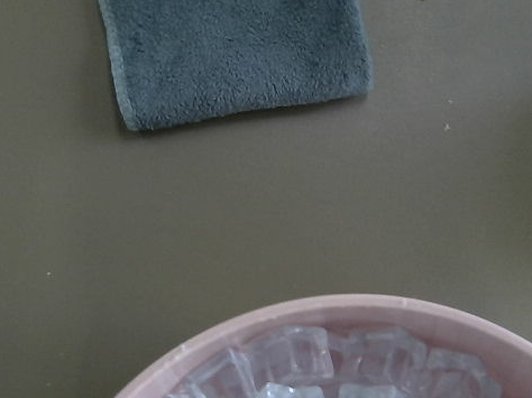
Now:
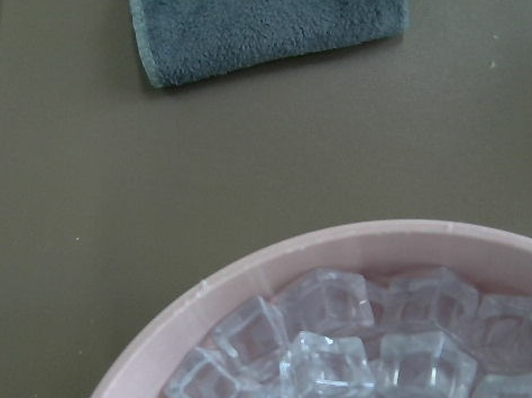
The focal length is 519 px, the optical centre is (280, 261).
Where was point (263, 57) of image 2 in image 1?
[236, 109]
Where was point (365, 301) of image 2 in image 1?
[326, 351]
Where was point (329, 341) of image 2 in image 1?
[292, 390]
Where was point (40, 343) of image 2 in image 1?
[9, 374]
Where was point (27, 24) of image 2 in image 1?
[4, 58]
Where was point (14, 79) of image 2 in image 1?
out of view
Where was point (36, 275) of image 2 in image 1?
[6, 307]
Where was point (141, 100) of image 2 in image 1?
[117, 141]
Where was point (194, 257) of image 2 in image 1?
[164, 294]
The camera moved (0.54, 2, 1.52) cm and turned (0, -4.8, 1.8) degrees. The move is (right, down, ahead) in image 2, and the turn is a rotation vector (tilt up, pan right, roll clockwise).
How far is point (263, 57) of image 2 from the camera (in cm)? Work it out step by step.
Match in image 1: (236, 109)
Lens distortion: small
With the camera's turn undone = (236, 109) rotated by (0, 4.8, -1.8) degrees = (275, 110)
Parallax in y = 110 - 57 = 53 px
Pixels from centre = 110 - 261 = -151 px
Depth = (focal length * move down - pixels from centre * move ahead) / parallax = (519 * 2 - (-151) * 1.52) / 53 = (1038 - (-229.52)) / 53 = 1267.52 / 53 = 23.9 cm
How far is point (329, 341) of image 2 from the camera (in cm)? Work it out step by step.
Match in image 1: (292, 390)
Lens distortion: small
With the camera's turn undone = (292, 390) rotated by (0, 4.8, -1.8) degrees = (340, 390)
Parallax in y = 390 - 341 = 49 px
Pixels from centre = 390 - 261 = 129 px
Depth = (focal length * move down - pixels from centre * move ahead) / parallax = (519 * 2 - 129 * 1.52) / 49 = (1038 - 196.08) / 49 = 841.92 / 49 = 17.2 cm
